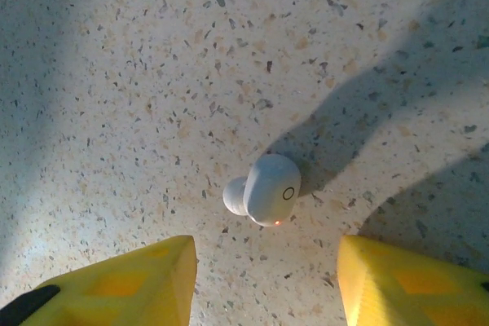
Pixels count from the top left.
Q: Determine whether the earbud @ (265, 189) is within 4 centimetres of the end-effector fingertips.
A: Yes
B: No
A: A
